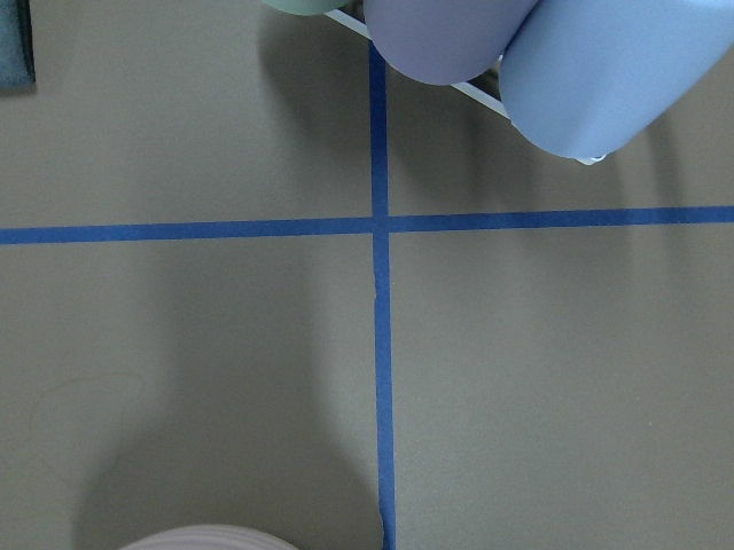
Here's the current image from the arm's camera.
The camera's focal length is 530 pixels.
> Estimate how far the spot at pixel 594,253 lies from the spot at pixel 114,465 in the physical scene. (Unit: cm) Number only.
32.9
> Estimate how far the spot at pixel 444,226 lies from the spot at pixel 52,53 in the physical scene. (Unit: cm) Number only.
26.9
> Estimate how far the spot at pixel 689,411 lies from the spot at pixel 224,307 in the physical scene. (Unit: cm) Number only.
29.4
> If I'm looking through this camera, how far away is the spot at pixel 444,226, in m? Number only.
0.326
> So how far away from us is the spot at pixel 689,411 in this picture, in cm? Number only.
32.4
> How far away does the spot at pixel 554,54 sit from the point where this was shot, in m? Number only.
0.213
